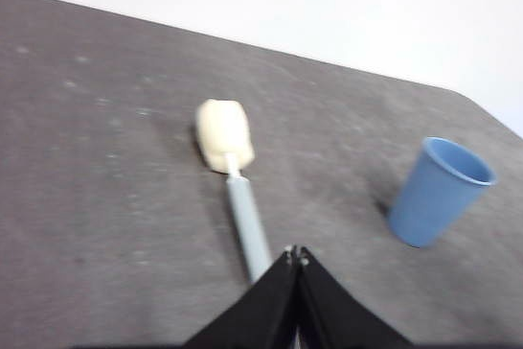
Question: how far is the cup seen at (x=440, y=191) away from the gripper tips
Answer in cm.
Answer: 35.4 cm

Question: how far is the brush seen at (x=234, y=184) away from the gripper tips
Answer in cm.
Answer: 29.2 cm

